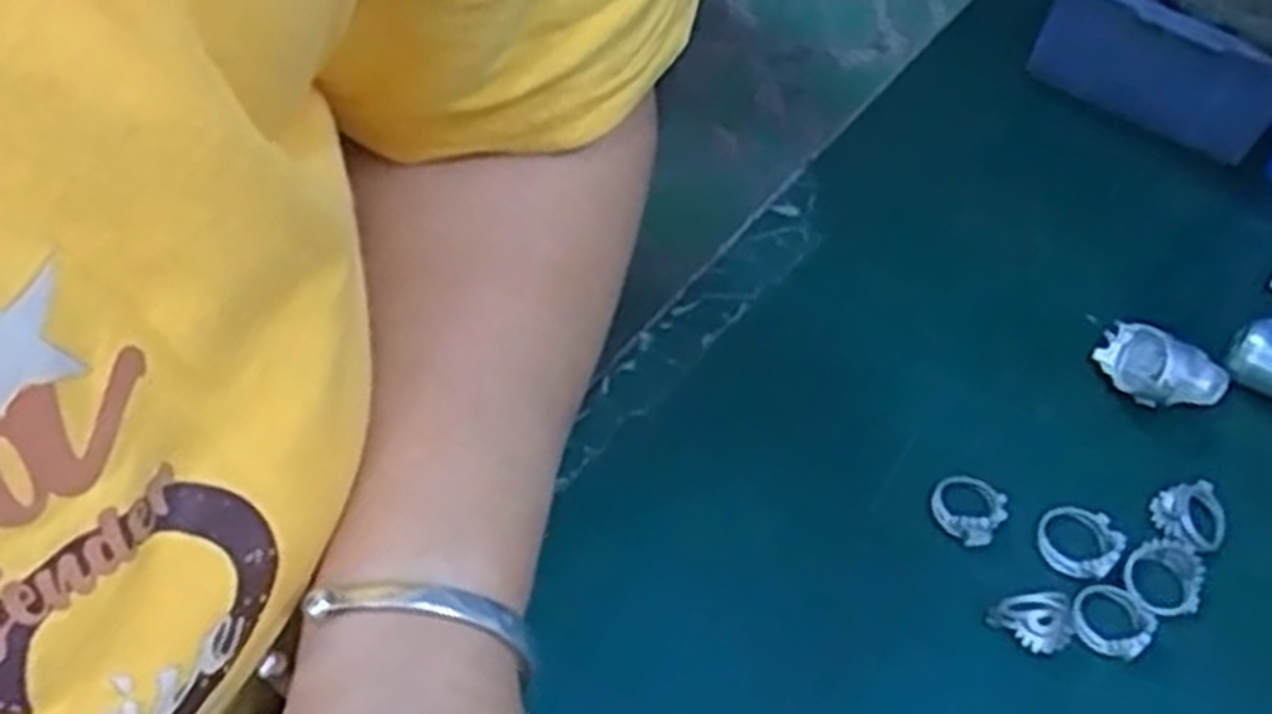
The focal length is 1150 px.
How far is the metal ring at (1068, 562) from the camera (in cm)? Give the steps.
Opposite edges: (1036, 542), (1126, 542)
Real size ≈ 2.7 cm
Apparent size = 1126 - 1036 = 90 px
Depth = focal length · real size / apparent size = 1150 · 2.7 / 90 = 34.5 cm
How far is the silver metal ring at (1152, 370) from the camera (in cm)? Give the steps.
Opposite edges: (1103, 336), (1225, 395)
Real size ≈ 4.3 cm
Apparent size = √((1225 - 1103)² + (395 - 336)²) = 136 px
Depth = focal length · real size / apparent size = 1150 · 4.3 / 136 = 36.4 cm
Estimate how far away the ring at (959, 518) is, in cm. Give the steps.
Opposite edges: (929, 511), (1008, 511)
Real size ≈ 2.4 cm
Apparent size = 1008 - 929 = 79 px
Depth = focal length · real size / apparent size = 1150 · 2.4 / 79 = 34.9 cm
